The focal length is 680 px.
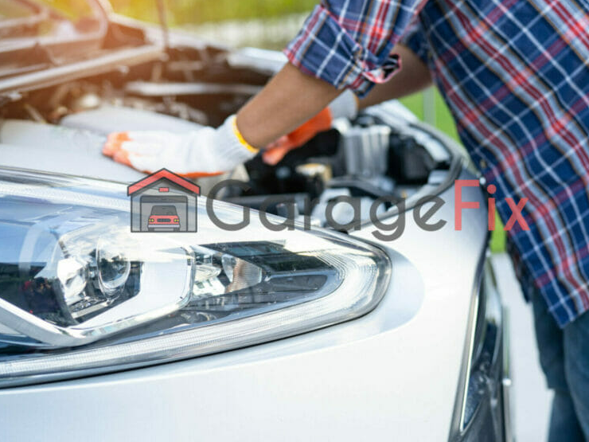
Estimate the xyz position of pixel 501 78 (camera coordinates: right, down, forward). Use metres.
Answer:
(0.34, -0.23, 1.09)

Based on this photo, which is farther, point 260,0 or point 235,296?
point 260,0

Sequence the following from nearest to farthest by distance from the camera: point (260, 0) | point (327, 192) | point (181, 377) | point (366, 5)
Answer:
point (181, 377), point (366, 5), point (327, 192), point (260, 0)

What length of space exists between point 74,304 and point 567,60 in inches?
31.4

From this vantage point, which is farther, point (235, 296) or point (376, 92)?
point (376, 92)

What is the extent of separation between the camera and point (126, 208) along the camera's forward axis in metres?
0.86

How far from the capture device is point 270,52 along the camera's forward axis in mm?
2210

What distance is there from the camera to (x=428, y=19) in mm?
1138

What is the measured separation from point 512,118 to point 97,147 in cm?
72

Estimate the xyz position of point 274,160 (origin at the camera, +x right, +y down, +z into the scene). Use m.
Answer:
(-0.04, -0.13, 1.43)

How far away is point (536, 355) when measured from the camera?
7.59ft

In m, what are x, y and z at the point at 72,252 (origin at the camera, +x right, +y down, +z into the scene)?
(-0.26, 0.04, 0.80)

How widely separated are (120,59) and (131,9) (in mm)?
5650

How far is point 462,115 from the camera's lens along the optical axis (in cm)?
121

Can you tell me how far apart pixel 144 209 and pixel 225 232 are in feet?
0.35

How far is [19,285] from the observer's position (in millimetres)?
779

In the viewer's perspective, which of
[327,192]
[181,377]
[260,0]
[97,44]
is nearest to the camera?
[181,377]

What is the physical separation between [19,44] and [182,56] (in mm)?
628

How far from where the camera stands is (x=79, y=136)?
124 centimetres

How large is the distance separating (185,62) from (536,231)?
1261mm

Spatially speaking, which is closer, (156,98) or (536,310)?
(536,310)

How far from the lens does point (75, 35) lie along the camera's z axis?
1.78m

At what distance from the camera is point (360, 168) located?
1668 mm
